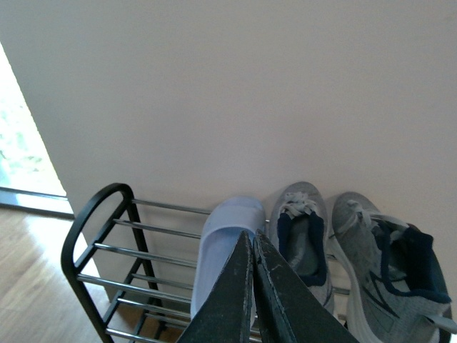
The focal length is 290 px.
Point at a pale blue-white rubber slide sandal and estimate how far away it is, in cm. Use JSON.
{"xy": [240, 214], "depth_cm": 43.5}
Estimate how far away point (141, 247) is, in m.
0.638
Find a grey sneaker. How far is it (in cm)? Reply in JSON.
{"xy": [398, 301], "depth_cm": 27.4}
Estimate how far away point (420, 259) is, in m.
0.319
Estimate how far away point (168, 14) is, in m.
0.389
